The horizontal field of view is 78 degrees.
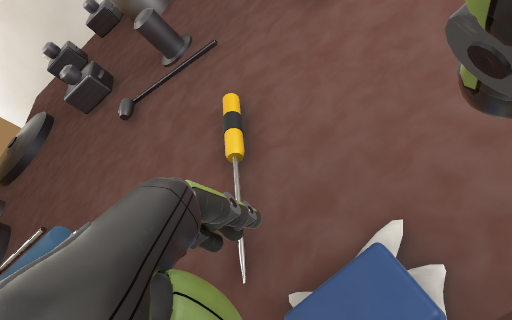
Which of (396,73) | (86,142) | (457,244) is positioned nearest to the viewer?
(457,244)

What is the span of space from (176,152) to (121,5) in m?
0.847

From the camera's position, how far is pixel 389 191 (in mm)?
332

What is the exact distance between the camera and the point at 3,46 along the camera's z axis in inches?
76.83

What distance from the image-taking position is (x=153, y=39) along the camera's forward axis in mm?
838

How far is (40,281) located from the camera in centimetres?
7.1

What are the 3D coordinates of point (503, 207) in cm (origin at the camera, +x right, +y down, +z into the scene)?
(20.8, 4.0, 26.7)

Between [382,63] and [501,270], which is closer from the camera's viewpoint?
[501,270]

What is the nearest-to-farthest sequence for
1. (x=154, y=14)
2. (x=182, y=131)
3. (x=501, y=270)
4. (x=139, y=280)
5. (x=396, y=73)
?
1. (x=139, y=280)
2. (x=501, y=270)
3. (x=396, y=73)
4. (x=182, y=131)
5. (x=154, y=14)

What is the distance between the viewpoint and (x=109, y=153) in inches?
32.68

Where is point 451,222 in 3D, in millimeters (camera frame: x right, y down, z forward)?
(175, 56, 284)

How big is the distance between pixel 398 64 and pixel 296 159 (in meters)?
0.179

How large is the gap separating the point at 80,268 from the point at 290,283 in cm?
30.1

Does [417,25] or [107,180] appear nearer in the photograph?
[417,25]

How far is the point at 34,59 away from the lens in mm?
2046

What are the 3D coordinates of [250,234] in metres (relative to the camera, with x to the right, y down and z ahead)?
(-0.007, 0.097, 0.414)

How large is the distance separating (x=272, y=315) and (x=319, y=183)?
0.158m

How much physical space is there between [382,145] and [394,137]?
0.051 feet

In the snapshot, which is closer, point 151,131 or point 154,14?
point 151,131

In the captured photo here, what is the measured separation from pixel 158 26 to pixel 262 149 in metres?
0.542

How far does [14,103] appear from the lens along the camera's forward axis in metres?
2.174

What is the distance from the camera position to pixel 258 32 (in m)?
0.676

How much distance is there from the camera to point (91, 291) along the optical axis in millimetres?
73
